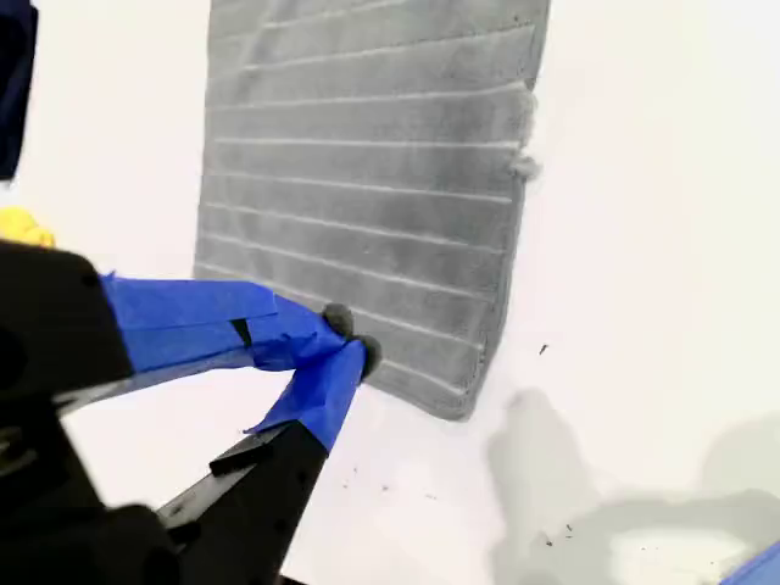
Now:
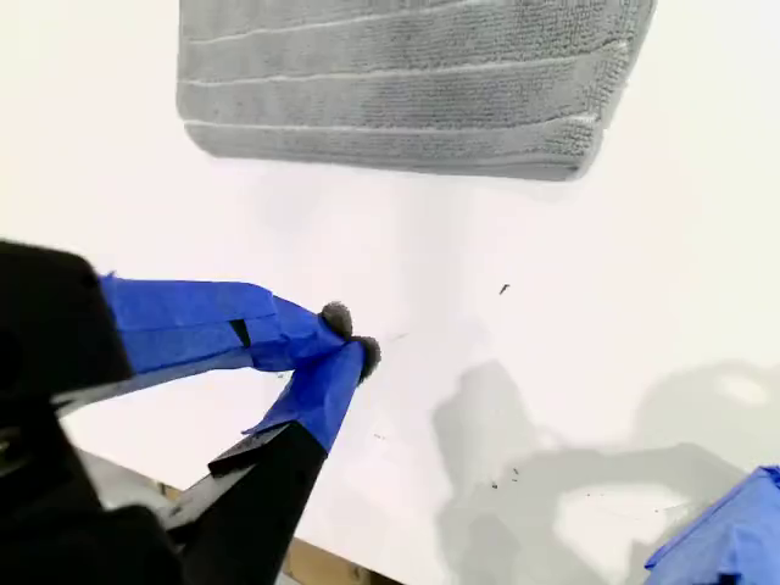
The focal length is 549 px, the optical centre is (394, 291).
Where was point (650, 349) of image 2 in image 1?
[690, 399]
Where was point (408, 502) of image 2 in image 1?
[463, 563]
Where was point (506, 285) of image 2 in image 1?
[545, 346]
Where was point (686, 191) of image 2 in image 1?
[709, 249]
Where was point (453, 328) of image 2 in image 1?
[497, 386]
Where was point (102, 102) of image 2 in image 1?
[164, 193]
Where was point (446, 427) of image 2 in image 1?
[496, 484]
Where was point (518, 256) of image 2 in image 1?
[555, 315]
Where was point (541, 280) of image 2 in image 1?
[579, 337]
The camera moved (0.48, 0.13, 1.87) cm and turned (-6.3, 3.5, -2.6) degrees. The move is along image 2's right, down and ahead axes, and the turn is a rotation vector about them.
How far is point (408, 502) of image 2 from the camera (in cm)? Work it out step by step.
In image 1: (463, 563)
Lens distortion: small
Without the rotation = (463, 563) rotated by (6.3, -3.5, 2.6) degrees = (416, 492)
Shift in y = 492 − 502 = -10 px
Pixels from centre = 492 − 291 = 201 px
Depth = (focal length × move down − pixels from centre × move ahead) / shift = (549 × 0.13 − 201 × 1.87) / (-10) = (71.37 − 375.87) / (-10) = -304.5 / (-10) = 30.4 cm
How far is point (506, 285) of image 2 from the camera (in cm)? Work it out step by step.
In image 1: (545, 346)
Lens distortion: small
Without the rotation = (545, 346) rotated by (6.3, -3.5, 2.6) degrees = (508, 291)
Shift in y = 291 − 285 = 6 px, too small to triangulate
Depth ≈ 24.1 cm
